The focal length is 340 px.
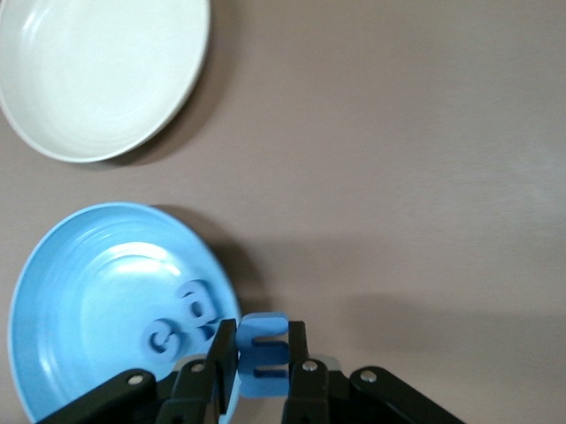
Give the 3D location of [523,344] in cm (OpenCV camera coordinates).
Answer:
(14.1, 7.8, 20.1)

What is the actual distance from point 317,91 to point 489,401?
8.86 inches

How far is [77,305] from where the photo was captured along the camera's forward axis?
0.959ft

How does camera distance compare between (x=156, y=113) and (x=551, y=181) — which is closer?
(x=551, y=181)

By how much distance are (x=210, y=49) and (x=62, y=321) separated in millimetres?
261

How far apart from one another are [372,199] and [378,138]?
0.133 feet

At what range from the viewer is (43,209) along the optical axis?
0.310 m

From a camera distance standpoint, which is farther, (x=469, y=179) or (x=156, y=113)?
(x=156, y=113)

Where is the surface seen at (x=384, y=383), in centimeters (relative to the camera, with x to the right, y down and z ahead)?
(3.0, 5.3, 10.5)

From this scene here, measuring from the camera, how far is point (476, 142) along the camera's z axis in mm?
211

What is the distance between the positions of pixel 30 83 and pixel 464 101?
1.214 feet

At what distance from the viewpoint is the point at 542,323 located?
0.199m

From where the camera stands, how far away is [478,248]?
0.684 feet

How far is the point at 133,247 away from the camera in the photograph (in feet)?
0.911

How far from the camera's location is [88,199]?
0.293 metres

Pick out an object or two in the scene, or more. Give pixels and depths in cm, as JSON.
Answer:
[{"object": "blue plate", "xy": [80, 291], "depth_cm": 29.2}]

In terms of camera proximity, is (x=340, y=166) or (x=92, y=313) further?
(x=92, y=313)

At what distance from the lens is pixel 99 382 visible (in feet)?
0.927
